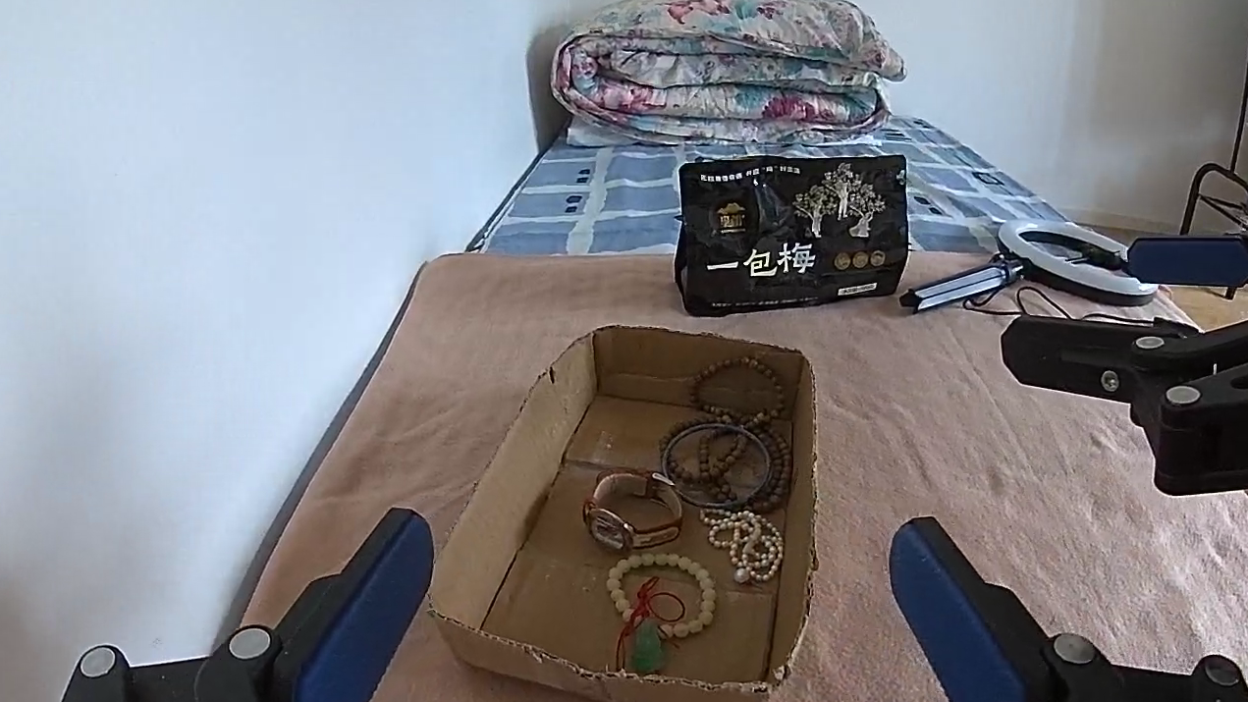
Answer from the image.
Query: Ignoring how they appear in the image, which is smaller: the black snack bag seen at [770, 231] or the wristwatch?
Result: wristwatch
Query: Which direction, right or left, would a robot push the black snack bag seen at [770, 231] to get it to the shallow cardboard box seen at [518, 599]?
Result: left
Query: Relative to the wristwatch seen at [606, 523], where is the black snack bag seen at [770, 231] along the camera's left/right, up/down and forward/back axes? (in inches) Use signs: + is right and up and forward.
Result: 5.4, 8.5, 8.7
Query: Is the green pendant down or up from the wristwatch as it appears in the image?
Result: down
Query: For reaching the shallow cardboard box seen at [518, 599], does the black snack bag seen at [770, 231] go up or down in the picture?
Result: down
